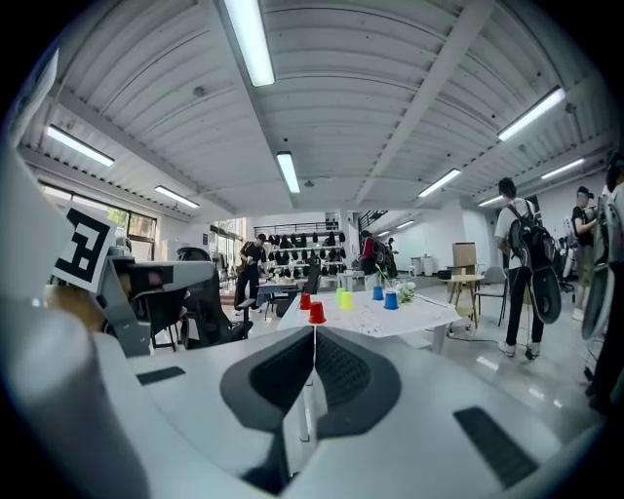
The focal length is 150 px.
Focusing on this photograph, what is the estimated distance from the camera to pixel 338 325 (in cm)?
53.4

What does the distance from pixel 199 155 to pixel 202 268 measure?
9.655 feet

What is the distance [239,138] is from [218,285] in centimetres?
213.8

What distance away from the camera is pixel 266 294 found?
273.0 cm

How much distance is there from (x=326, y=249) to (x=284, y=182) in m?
1.891

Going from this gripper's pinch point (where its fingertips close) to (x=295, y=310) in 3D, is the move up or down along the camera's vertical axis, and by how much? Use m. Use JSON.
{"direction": "down", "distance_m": 0.246}

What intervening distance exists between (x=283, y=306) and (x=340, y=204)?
11.337 feet

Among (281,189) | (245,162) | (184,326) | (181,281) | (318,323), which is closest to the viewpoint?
(181,281)

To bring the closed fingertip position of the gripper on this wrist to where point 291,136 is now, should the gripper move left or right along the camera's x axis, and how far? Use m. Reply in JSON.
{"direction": "left", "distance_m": 0.347}

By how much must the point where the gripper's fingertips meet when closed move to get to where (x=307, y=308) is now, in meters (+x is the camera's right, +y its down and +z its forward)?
(-0.030, 0.230, 0.631)

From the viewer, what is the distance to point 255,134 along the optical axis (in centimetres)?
169.7

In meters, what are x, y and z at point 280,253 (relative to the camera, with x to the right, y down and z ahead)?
(-0.885, -0.002, 3.718)

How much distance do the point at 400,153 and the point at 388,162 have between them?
0.325 meters

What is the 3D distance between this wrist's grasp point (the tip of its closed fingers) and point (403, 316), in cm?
60.5

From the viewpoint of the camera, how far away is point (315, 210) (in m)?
4.327

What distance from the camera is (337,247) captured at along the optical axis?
373.1 cm

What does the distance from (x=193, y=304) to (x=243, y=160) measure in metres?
2.444

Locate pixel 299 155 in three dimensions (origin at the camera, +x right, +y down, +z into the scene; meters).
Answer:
(-0.261, -1.717, 2.278)

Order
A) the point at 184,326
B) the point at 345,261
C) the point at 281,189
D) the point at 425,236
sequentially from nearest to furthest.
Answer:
the point at 184,326 < the point at 281,189 < the point at 345,261 < the point at 425,236

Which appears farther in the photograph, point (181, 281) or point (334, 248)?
point (334, 248)

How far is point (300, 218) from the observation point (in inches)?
219.36

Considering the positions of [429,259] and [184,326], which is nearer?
[184,326]

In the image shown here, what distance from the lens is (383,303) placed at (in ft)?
2.438

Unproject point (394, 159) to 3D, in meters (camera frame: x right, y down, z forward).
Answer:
(1.528, -1.823, 2.346)

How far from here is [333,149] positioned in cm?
217.7

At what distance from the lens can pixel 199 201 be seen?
3328mm

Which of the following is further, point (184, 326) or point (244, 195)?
point (244, 195)
